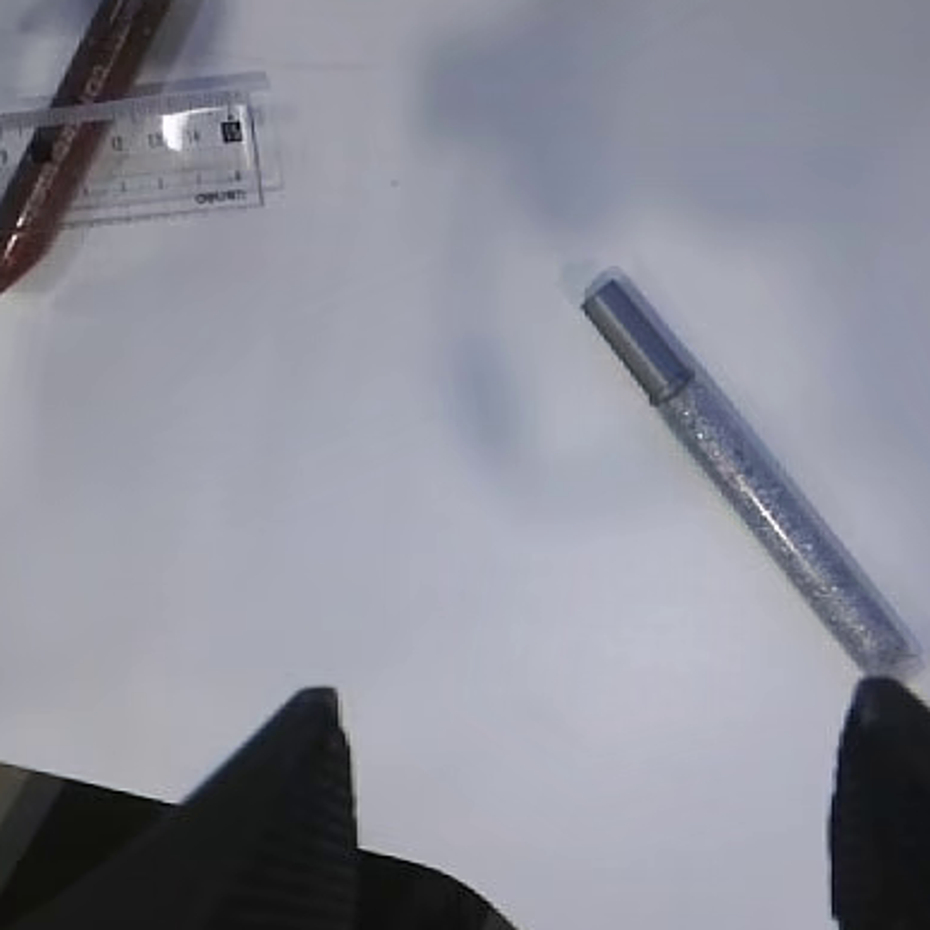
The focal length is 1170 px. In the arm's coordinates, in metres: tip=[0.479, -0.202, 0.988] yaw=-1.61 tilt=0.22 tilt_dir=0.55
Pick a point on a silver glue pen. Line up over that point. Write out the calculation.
Silver glue pen: at (696, 408)
Spot straight below the gripper: (657, 396)
Gap right in the image ≈ 0.010 m
Gap up in the image ≈ -0.004 m
Image right, in the arm's axes = (cos(yaw), sin(yaw)) = (cos(-1.61), sin(-1.61)) = (-0.039, -0.999)
Image up, in the arm's axes = (-sin(yaw), cos(yaw)) = (0.999, -0.039)
Move = gap right × image right + gap up × image up = 0.010 × (-0.039, -0.999) + (-0.004) × (0.999, -0.039) = (-0.004, -0.010) m
Target = tip + move = (0.479, -0.202) + (-0.004, -0.010) = (0.475, -0.212) m
Distance to move = √((-0.004)² + (-0.010)²) = 0.011 m
Lined up already (within 0.02 m)? 0.011 < 0.02, so yes
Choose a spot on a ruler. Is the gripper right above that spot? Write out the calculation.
Ruler: at (185, 149)
Spot straight below the gripper: (657, 396)
Gap right in the image ≈ -0.124 m
Gap up in the image ≈ 0.059 m
Image right, in the arm's axes = (cos(yaw), sin(yaw)) = (cos(-1.61), sin(-1.61)) = (-0.039, -0.999)
Image up, in the arm's axes = (-sin(yaw), cos(yaw)) = (0.999, -0.039)
Move = gap right × image right + gap up × image up = -0.124 × (-0.039, -0.999) + 0.059 × (0.999, -0.039) = (0.064, 0.122) m
Target = tip + move = (0.479, -0.202) + (0.064, 0.122) = (0.543, -0.080) m
Distance to move = √(0.064² + 0.122²) = 0.138 m
Lined up (within 0.02 m)? 0.138 ≥ 0.02, so no
